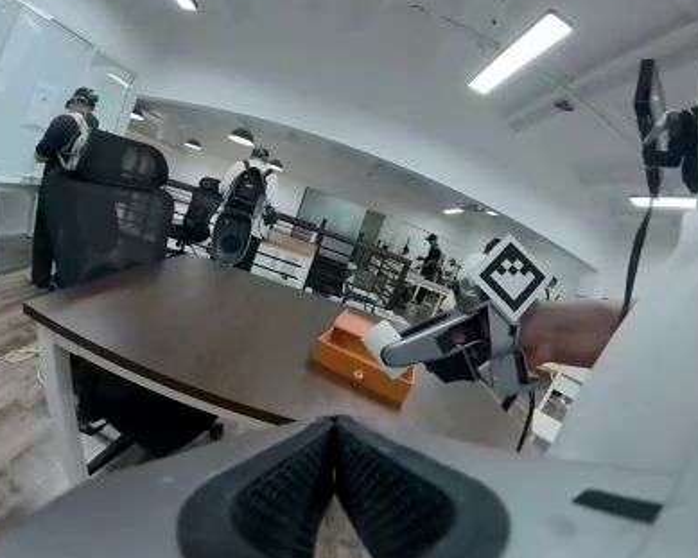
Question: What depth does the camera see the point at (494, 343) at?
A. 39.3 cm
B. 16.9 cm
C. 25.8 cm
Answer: C

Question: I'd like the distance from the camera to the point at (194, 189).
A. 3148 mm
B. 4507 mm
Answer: A

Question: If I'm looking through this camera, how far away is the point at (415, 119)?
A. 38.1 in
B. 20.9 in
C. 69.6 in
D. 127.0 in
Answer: D

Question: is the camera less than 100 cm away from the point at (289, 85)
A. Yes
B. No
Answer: B

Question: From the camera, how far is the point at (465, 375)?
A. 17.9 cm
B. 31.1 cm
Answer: B

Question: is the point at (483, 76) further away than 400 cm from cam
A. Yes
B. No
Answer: B

